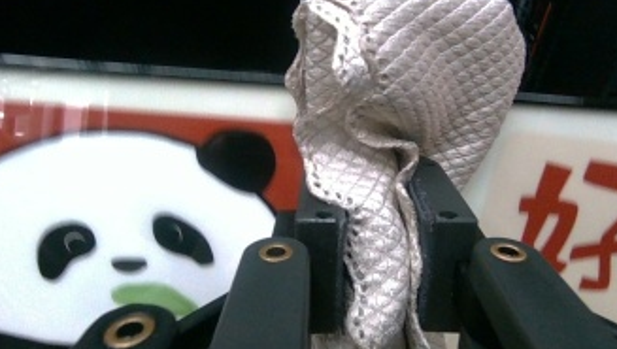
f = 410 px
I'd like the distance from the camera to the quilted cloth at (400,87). 0.079 metres
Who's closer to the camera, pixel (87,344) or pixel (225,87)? pixel (87,344)
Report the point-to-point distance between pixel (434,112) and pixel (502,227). 0.058 metres
